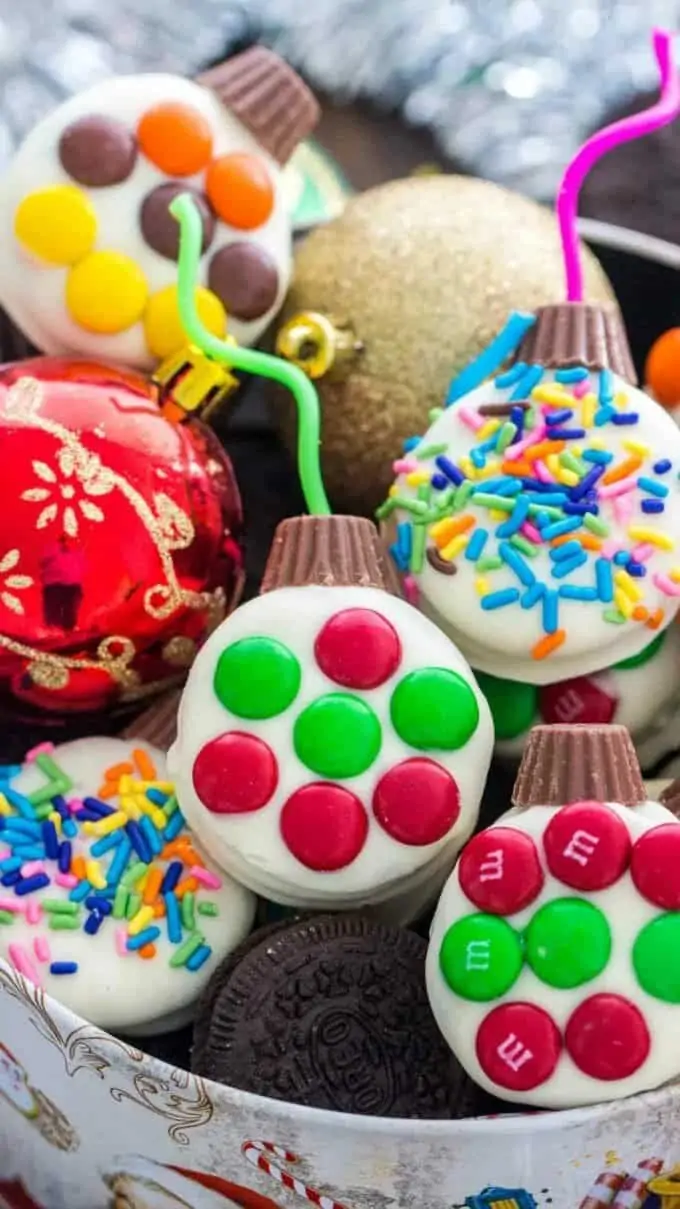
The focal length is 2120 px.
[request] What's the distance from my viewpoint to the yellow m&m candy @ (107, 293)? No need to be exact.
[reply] 37 centimeters.
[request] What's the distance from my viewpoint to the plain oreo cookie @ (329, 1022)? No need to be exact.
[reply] 31 centimeters.
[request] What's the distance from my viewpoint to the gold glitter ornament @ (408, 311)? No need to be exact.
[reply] 37 centimeters.
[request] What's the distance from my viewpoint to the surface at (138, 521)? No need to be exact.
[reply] 34 centimeters.
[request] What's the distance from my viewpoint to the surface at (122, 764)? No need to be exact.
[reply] 34 centimeters.
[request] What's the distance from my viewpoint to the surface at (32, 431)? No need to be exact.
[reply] 34 centimeters.
